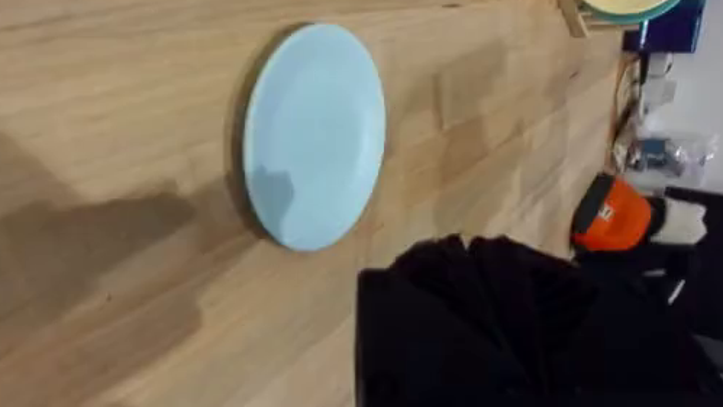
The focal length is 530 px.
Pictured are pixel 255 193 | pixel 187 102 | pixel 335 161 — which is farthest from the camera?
pixel 335 161

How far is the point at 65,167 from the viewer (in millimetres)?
171

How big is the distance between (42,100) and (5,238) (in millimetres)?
44

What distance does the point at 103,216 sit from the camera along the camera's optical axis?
7.28 inches

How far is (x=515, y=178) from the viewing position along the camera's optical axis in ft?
1.921

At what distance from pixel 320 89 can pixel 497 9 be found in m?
0.258

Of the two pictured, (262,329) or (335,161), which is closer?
(262,329)

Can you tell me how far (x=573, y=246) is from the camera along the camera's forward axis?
932 millimetres

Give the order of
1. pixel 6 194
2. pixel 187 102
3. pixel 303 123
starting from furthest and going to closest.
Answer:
pixel 303 123 > pixel 187 102 > pixel 6 194

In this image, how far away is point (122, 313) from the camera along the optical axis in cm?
19.8

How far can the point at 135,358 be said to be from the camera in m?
0.206

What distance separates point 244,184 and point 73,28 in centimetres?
9.6

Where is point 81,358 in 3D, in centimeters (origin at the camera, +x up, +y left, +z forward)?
(-5.6, 10.1, 18.7)

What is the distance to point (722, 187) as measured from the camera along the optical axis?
2292 millimetres

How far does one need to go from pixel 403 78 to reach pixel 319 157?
0.332 feet

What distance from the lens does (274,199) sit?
253 millimetres

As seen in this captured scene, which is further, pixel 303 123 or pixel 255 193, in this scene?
pixel 303 123

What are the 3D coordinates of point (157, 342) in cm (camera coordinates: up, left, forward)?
(-5.7, 8.4, 21.4)

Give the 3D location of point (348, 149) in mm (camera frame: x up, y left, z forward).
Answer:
(30, 8, 300)

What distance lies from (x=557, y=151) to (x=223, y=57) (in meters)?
0.604

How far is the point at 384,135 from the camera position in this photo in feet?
1.046

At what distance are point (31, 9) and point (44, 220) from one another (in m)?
0.065

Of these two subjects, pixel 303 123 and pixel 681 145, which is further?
pixel 681 145
